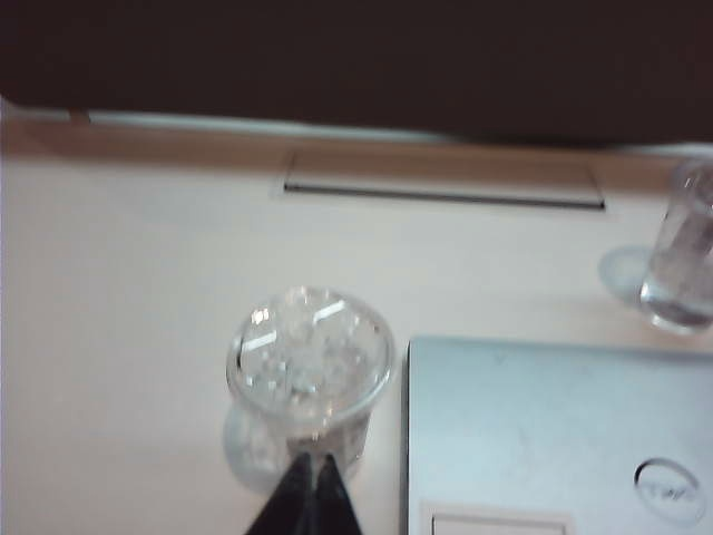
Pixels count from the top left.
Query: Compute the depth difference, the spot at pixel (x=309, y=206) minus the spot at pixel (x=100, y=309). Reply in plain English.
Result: by 4.9 in
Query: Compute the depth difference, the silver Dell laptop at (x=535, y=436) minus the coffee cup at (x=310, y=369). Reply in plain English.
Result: by 2.8 in
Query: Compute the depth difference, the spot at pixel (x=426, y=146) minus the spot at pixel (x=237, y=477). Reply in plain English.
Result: by 13.9 in
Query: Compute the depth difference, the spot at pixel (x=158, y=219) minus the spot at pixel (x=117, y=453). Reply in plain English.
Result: by 8.1 in
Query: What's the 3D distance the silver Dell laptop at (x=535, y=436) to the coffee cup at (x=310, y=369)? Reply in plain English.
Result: Around 6.8 in, point to point.
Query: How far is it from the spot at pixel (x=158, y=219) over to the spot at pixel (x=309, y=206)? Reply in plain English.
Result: Around 6.5 in.
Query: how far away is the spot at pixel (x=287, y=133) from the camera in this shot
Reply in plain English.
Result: I'd say 28.0 in.
